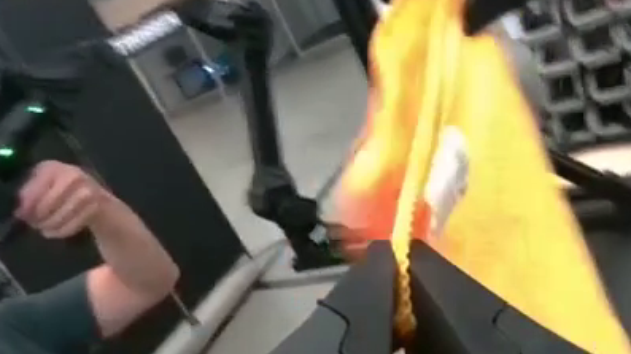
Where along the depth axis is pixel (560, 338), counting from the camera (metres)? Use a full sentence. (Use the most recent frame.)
Pixel (560, 338) is at a depth of 0.06 m.
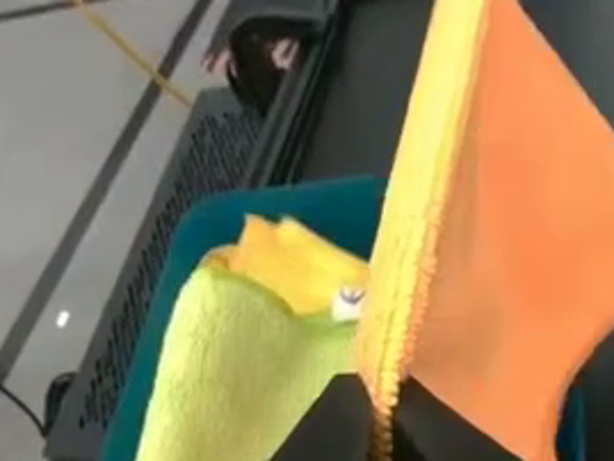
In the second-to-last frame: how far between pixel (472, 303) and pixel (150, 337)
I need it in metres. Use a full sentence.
The actual distance between pixel (472, 303) and pixel (150, 337) is close to 2.67 m.
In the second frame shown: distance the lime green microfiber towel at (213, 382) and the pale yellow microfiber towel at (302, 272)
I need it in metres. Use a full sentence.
distance from the lime green microfiber towel at (213, 382) to the pale yellow microfiber towel at (302, 272) is roughly 0.08 m
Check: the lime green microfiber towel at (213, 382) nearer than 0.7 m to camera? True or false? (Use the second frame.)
true
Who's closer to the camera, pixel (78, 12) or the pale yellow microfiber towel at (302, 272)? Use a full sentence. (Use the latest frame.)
Comparing pixel (78, 12) with the pale yellow microfiber towel at (302, 272), the nearer to the camera is the pale yellow microfiber towel at (302, 272).
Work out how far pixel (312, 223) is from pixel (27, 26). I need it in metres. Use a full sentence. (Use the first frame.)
The direct distance between pixel (312, 223) and pixel (27, 26) works out to 1.80 m.
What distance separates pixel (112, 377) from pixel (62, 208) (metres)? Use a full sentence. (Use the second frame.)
Taking depth into account, pixel (112, 377) and pixel (62, 208) are 1.42 m apart.
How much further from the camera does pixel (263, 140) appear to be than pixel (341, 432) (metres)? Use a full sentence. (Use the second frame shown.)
The depth gap between pixel (341, 432) and the farther pixel (263, 140) is 0.41 m.
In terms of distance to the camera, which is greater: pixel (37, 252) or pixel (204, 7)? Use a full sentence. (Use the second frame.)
Between pixel (37, 252) and pixel (204, 7), the object deeper in the scene is pixel (204, 7).
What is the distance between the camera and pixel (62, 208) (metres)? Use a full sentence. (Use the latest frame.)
From where the picture was taken, pixel (62, 208) is about 2.12 m away.
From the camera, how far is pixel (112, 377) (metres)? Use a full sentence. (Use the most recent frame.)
Pixel (112, 377) appears at a camera distance of 0.81 m.
